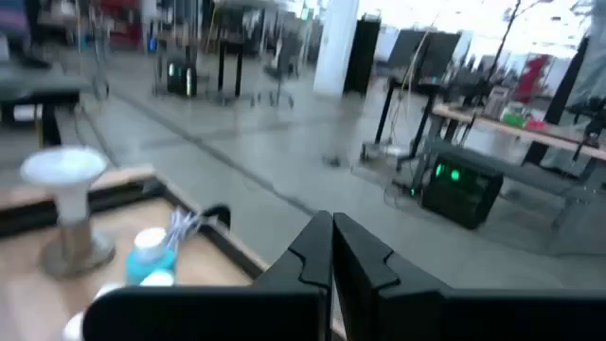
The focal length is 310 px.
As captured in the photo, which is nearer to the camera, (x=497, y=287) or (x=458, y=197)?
(x=497, y=287)

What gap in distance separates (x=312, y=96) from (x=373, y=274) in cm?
593.3

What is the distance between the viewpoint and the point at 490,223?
105.75 inches

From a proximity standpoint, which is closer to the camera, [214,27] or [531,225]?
[531,225]

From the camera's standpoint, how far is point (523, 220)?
285.2 centimetres

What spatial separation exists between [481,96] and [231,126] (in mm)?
2732

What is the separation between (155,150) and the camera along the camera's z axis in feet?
9.29

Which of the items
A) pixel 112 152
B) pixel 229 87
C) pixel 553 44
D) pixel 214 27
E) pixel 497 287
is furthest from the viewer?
pixel 229 87

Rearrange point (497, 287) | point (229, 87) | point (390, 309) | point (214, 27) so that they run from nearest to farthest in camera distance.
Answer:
point (390, 309) → point (497, 287) → point (214, 27) → point (229, 87)

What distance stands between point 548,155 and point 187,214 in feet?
11.08

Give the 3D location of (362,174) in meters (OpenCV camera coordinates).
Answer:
(0.600, 0.023, 3.174)

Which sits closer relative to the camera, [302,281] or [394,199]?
[302,281]

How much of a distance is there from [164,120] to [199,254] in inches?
136.23

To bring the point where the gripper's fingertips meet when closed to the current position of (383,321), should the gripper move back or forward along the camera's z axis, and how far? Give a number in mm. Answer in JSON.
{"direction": "back", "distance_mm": 53}

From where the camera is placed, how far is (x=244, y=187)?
2.49 m

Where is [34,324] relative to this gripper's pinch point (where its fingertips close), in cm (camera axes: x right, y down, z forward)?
(-34.5, 17.0, 27.2)

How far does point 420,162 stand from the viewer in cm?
296.3

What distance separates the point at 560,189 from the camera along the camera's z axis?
2431 mm

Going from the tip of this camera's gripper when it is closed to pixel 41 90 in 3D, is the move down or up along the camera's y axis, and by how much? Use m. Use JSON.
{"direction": "up", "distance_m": 0.237}

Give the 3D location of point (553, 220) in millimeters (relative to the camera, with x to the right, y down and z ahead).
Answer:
(2396, 458, 2933)

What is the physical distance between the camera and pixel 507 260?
2.19 meters

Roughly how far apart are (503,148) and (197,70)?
14.520ft

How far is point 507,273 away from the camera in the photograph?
2062 millimetres

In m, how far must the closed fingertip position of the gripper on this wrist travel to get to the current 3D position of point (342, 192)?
2.64

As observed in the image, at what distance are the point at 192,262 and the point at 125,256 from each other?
11.0 centimetres

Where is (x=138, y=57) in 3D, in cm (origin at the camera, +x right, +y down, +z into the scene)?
(-269.2, -187.9, 500.0)

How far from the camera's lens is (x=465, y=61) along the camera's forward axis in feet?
11.66
